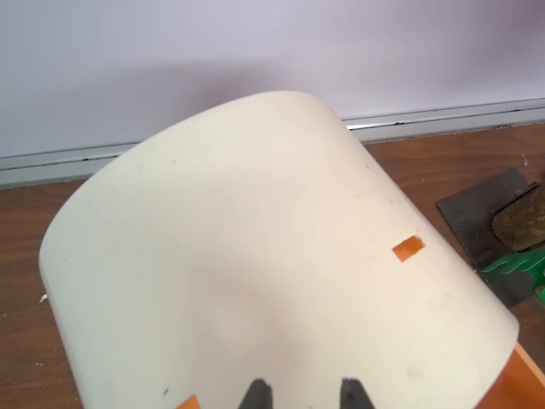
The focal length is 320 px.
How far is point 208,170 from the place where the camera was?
0.530 ft

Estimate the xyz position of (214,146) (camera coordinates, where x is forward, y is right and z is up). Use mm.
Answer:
(168, -28, 27)

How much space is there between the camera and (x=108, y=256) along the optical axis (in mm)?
158

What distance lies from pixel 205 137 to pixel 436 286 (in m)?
0.130

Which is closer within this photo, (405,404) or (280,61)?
(405,404)

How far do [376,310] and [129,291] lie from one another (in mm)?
106

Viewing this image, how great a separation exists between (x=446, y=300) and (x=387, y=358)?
0.040 metres

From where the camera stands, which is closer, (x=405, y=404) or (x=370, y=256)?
(x=405, y=404)

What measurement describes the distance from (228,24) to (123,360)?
10.96 inches

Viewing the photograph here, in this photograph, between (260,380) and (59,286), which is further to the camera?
(59,286)

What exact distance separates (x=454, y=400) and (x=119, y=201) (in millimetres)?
163

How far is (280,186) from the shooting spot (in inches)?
6.14

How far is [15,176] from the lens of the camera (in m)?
0.436

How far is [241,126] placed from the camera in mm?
173

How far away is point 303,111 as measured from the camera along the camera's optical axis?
19.0 cm

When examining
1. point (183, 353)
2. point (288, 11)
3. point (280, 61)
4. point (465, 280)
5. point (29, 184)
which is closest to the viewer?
point (183, 353)

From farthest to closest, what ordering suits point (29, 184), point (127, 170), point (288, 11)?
1. point (29, 184)
2. point (288, 11)
3. point (127, 170)

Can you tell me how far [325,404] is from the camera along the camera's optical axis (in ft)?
0.356

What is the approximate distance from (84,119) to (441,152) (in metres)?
0.468

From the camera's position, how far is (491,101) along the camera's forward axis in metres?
0.459

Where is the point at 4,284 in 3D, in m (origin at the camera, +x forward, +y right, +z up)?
(0.384, -0.293, -0.081)

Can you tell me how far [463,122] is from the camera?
1.523 ft

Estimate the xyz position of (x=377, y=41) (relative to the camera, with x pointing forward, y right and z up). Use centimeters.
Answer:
(34.3, 11.6, 16.6)
